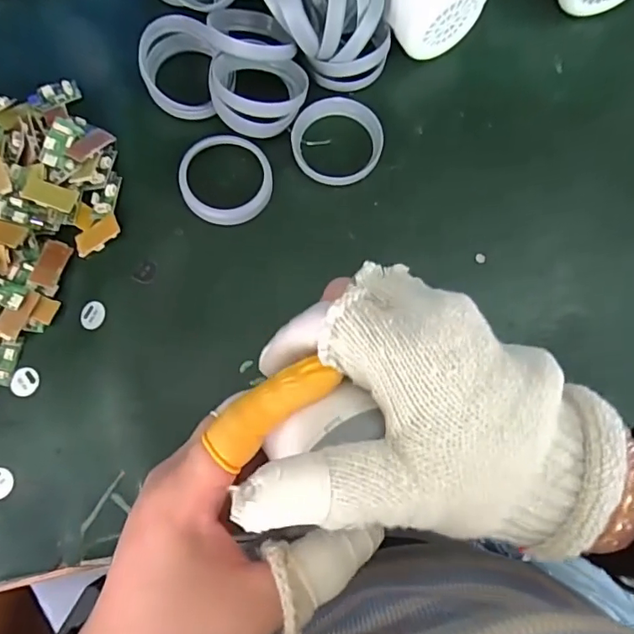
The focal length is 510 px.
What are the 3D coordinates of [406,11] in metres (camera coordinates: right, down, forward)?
(0.057, -0.193, 0.325)

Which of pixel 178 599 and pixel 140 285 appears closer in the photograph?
pixel 178 599

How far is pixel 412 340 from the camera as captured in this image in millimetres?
181

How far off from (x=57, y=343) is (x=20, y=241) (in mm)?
64

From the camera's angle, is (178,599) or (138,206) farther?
(138,206)

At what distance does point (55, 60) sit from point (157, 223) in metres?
0.157

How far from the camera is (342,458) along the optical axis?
17.2cm

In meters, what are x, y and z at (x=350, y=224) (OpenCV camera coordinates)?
(0.021, -0.059, 0.331)

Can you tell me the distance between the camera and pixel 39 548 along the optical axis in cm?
28.1

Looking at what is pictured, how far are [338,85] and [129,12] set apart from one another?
6.48 inches

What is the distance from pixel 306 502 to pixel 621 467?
10.9 centimetres

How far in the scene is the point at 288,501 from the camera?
0.163m

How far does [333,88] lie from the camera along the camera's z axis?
0.348 m

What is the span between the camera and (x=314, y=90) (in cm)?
35.1

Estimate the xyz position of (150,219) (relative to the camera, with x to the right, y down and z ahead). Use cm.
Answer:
(-10.4, -6.1, 32.1)

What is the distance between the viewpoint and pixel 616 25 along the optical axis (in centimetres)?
37.4

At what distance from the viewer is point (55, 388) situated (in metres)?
0.303

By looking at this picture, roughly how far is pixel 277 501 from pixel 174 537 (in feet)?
0.168

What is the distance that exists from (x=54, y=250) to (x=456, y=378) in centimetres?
26.1

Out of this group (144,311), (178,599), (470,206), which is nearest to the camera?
(178,599)

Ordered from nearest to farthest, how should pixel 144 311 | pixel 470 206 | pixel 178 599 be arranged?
pixel 178 599, pixel 144 311, pixel 470 206

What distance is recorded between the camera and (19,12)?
14.97 inches
